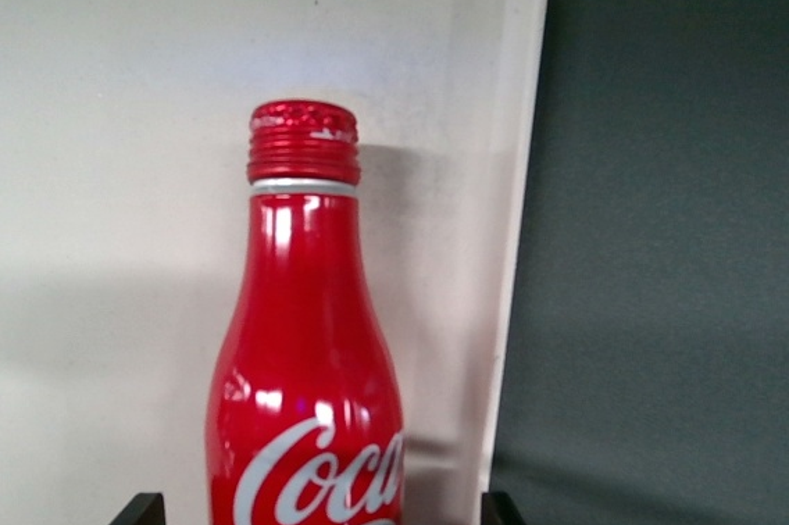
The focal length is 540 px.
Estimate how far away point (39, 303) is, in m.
0.182
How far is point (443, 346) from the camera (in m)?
0.166
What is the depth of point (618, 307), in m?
0.160
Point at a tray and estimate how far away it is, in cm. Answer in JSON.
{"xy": [68, 193], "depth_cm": 17.6}
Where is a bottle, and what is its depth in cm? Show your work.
Pixel: (310, 445)
Opposite edges: (214, 375), (393, 375)
Apparent size = 393 − 214 = 179 px
Physical size ≈ 4.3 cm
Distance from the camera = focal length × physical size ÷ apparent size = 540 × 4.3 ÷ 179 = 13.0 cm
